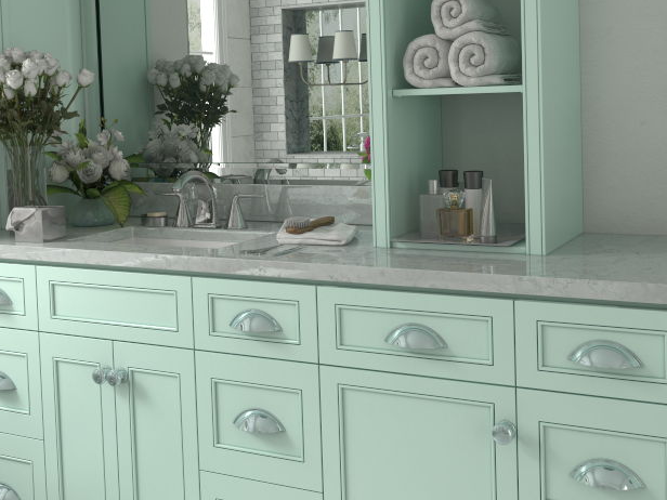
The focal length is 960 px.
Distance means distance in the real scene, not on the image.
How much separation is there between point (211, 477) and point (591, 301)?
1217 mm

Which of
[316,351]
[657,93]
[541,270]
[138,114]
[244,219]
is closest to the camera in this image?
[541,270]

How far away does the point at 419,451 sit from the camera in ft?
8.24

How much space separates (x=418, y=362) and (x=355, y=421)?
257 millimetres

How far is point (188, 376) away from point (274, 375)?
0.95 ft

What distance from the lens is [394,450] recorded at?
2544 mm

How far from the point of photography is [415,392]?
8.15ft

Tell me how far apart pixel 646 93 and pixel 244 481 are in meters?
1.61

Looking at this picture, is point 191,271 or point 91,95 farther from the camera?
point 91,95

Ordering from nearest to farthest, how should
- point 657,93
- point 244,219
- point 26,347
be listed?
point 657,93 < point 26,347 < point 244,219

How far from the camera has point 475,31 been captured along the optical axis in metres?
2.61

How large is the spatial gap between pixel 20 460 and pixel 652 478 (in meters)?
1.97

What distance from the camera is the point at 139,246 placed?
295 centimetres

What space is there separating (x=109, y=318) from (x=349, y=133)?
3.29ft

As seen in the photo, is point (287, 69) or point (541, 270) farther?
point (287, 69)

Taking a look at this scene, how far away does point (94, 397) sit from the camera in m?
3.00

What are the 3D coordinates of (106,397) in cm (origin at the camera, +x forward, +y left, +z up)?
(296, 69, -45)

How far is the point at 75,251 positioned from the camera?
2931mm

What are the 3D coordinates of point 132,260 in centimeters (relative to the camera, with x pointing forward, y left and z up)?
(283, 59, -3)

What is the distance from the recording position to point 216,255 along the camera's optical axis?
2.72 m

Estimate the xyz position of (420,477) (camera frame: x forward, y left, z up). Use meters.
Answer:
(2.52, -0.22, -0.58)

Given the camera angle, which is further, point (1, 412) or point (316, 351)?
point (1, 412)

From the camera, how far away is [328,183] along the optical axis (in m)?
3.30
